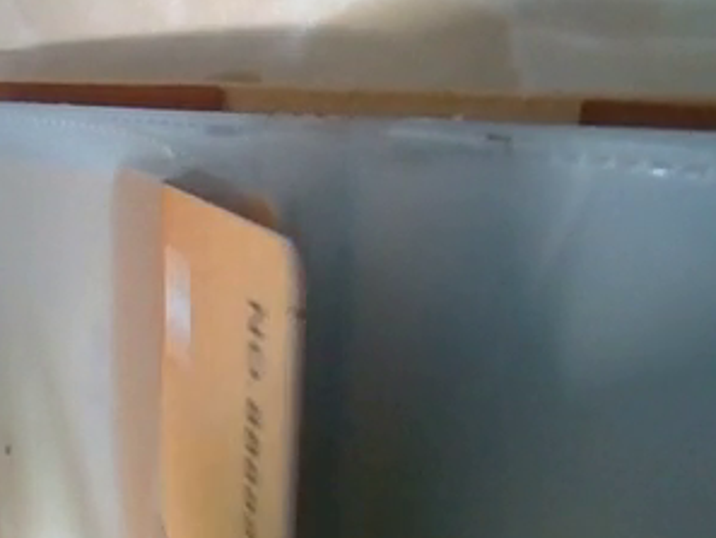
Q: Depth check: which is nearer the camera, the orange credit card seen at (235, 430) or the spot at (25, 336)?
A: the orange credit card seen at (235, 430)
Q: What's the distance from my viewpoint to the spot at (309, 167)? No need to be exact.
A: 10 cm
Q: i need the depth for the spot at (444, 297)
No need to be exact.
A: 9 cm
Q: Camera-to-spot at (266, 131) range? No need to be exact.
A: 10 cm
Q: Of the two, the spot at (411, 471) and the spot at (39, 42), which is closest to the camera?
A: the spot at (411, 471)
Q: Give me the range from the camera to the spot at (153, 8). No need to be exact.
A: 12 cm
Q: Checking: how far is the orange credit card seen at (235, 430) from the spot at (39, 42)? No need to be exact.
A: 8 cm
